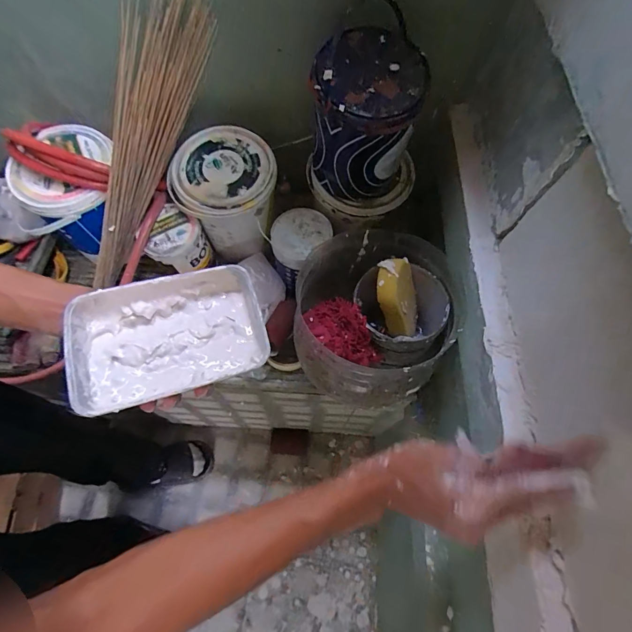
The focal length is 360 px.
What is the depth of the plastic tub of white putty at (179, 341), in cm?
33.6
